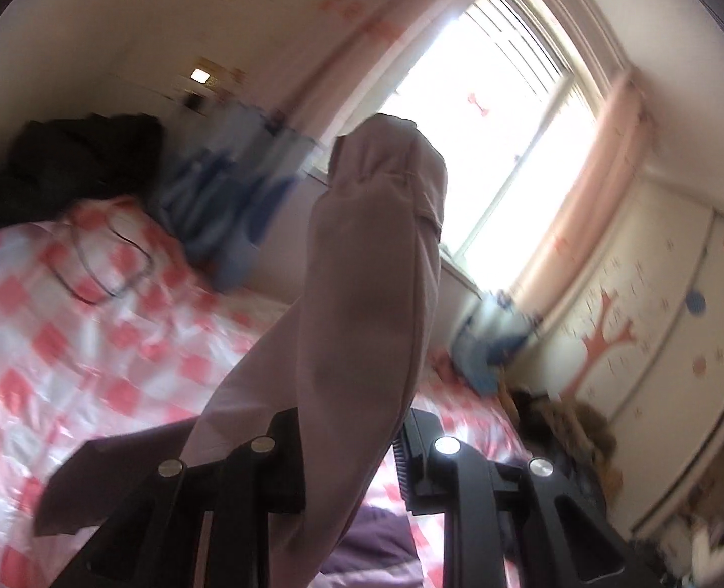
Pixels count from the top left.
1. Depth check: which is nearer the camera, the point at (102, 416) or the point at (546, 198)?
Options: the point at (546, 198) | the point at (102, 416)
the point at (102, 416)
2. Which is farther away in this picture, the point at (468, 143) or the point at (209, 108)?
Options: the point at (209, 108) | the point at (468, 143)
the point at (468, 143)
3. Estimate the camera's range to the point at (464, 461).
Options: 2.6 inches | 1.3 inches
2.6 inches
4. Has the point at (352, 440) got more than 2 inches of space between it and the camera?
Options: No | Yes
Yes
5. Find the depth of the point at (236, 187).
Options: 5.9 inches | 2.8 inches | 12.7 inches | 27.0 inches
27.0 inches
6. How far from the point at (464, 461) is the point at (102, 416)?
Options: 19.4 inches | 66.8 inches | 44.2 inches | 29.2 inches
19.4 inches
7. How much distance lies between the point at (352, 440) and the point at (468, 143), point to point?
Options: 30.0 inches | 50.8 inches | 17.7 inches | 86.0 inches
50.8 inches
